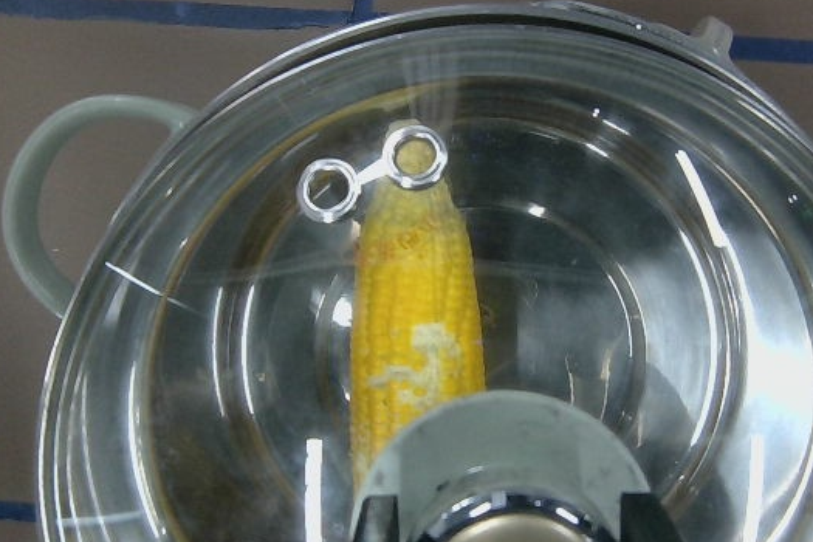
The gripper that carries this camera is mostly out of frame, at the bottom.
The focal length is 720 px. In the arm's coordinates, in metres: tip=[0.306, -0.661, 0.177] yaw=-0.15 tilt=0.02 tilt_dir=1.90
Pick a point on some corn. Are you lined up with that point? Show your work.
Corn: pixel (415, 312)
Where the gripper would land: (508, 533)
Offset right in the picture ≈ -0.025 m
Offset up in the picture ≈ 0.039 m
Picture right, in the arm's axes = (cos(yaw), sin(yaw)) = (cos(-0.15), sin(-0.15)) = (0.989, -0.149)
Picture up, in the arm's axes = (-sin(yaw), cos(yaw)) = (0.149, 0.989)
Move = offset right × picture right + offset up × picture up = -0.025 × (0.989, -0.149) + 0.039 × (0.149, 0.989) = (-0.019, 0.042) m
Goal = tip + move = (0.306, -0.661) + (-0.019, 0.042) = (0.287, -0.619) m
Distance to move = √((-0.019)² + 0.042²) = 0.046 m
Lined up (within 0.02 m)? 0.046 ≥ 0.02, so no
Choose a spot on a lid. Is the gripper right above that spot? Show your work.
Lid: pixel (663, 277)
Where the gripper would land: (508, 533)
Offset right in the picture ≈ 0.063 m
Offset up in the picture ≈ 0.046 m
Picture right, in the arm's axes = (cos(yaw), sin(yaw)) = (cos(-0.15), sin(-0.15)) = (0.989, -0.149)
Picture up, in the arm's axes = (-sin(yaw), cos(yaw)) = (0.149, 0.989)
Move = offset right × picture right + offset up × picture up = 0.063 × (0.989, -0.149) + 0.046 × (0.149, 0.989) = (0.069, 0.036) m
Goal = tip + move = (0.306, -0.661) + (0.069, 0.036) = (0.375, -0.625) m
Distance to move = √(0.069² + 0.036²) = 0.078 m
Lined up (within 0.02 m)? 0.078 ≥ 0.02, so no
